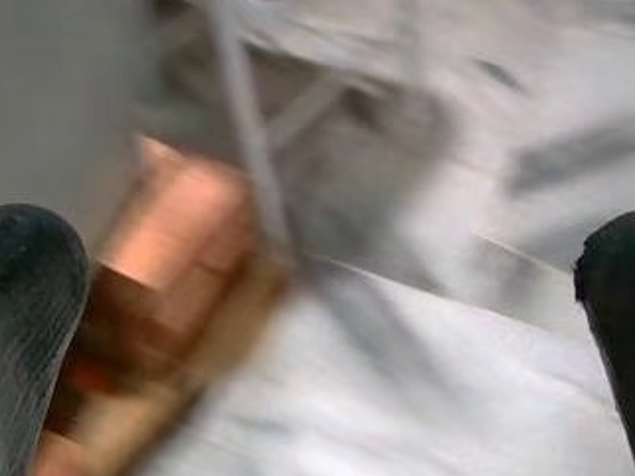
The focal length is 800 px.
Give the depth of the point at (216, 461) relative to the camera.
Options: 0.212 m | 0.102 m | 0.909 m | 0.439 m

0.909 m

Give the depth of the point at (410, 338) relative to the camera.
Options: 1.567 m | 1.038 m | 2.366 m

1.038 m

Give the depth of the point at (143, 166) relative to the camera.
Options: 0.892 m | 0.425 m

0.892 m

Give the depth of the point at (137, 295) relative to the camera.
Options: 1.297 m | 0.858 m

0.858 m

